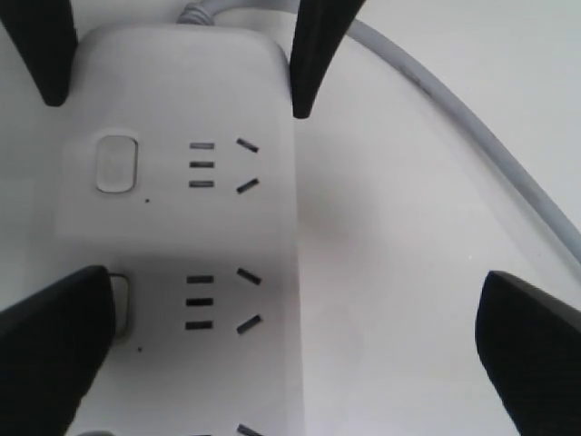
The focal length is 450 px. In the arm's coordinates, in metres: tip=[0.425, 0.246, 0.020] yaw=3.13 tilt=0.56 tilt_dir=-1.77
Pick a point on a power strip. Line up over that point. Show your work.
Power strip: at (176, 191)
Spot straight below the gripper: (287, 321)
Gap right in the image ≈ -0.035 m
Gap up in the image ≈ 0.040 m
Image right, in the arm's axes = (cos(yaw), sin(yaw)) = (cos(3.13), sin(3.13)) = (-1.000, 0.012)
Image up, in the arm's axes = (-sin(yaw), cos(yaw)) = (-0.012, -1.000)
Move = gap right × image right + gap up × image up = -0.035 × (-1.000, 0.012) + 0.040 × (-0.012, -1.000) = (0.035, -0.040) m
New position = tip + move = (0.425, 0.246) + (0.035, -0.040) = (0.460, 0.206) m
Length of the move = √(0.035² + (-0.040)²) = 0.053 m
Lined up to begin with (within 0.02 m)? 0.053 ≥ 0.02, so no
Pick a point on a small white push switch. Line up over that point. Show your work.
Small white push switch: at (115, 150)
Spot straight below the gripper: (287, 321)
Gap right in the image ≈ -0.055 m
Gap up in the image ≈ 0.052 m
Image right, in the arm's axes = (cos(yaw), sin(yaw)) = (cos(3.13), sin(3.13)) = (-1.000, 0.012)
Image up, in the arm's axes = (-sin(yaw), cos(yaw)) = (-0.012, -1.000)
Move = gap right × image right + gap up × image up = -0.055 × (-1.000, 0.012) + 0.052 × (-0.012, -1.000) = (0.054, -0.053) m
New position = tip + move = (0.425, 0.246) + (0.054, -0.053) = (0.479, 0.193) m
Length of the move = √(0.054² + (-0.053)²) = 0.076 m
Lined up to begin with (within 0.02 m)? 0.076 ≥ 0.02, so no
